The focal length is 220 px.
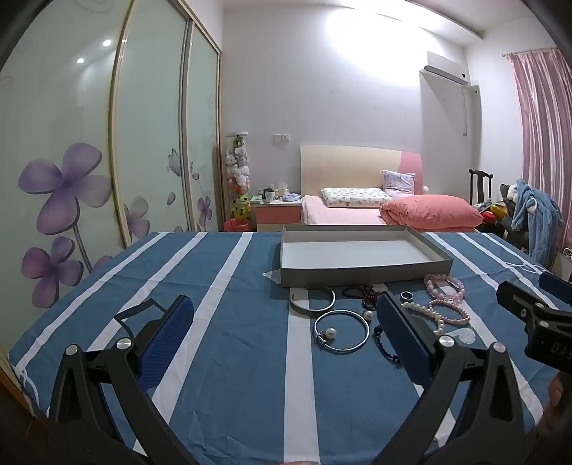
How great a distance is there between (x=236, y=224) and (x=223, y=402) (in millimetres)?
2060

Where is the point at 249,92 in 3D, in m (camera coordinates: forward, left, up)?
(2.046, 0.398, 1.532)

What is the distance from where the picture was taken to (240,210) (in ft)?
7.36

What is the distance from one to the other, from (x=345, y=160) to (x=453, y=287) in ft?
7.02

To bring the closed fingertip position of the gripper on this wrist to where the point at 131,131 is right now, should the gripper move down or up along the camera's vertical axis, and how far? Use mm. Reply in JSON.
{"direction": "up", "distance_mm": 546}

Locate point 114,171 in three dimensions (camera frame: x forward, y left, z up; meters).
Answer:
(0.703, 0.730, 0.256)

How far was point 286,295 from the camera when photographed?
0.32 m

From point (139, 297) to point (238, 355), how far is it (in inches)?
8.16

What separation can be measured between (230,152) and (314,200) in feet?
3.26

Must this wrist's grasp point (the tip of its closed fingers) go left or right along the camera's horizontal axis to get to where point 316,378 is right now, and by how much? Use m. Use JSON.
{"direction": "right", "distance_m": 0.030}

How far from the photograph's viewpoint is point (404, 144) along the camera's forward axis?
2.19 metres

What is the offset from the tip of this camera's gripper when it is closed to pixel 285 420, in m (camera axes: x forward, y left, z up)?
(0.007, 0.000, -0.126)

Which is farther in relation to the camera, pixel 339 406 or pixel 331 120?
pixel 331 120

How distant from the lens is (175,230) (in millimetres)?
1404

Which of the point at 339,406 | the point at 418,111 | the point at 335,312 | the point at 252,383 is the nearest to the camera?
the point at 339,406

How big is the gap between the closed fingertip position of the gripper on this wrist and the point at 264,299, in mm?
193

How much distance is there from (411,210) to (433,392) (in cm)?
141.6

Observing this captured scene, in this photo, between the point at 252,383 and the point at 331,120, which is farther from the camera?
the point at 331,120

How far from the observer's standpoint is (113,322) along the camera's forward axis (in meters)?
0.23

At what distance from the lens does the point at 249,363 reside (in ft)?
0.66

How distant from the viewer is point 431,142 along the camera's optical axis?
84.92 inches

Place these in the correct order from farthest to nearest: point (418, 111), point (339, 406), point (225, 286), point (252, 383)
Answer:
point (418, 111), point (225, 286), point (252, 383), point (339, 406)

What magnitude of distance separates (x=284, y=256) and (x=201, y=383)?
29.8 cm

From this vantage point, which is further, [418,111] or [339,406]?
[418,111]

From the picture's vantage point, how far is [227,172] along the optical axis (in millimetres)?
2152

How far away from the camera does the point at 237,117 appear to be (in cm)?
213.9

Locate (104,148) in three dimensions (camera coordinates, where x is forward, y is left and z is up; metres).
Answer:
(0.635, 0.751, 0.347)
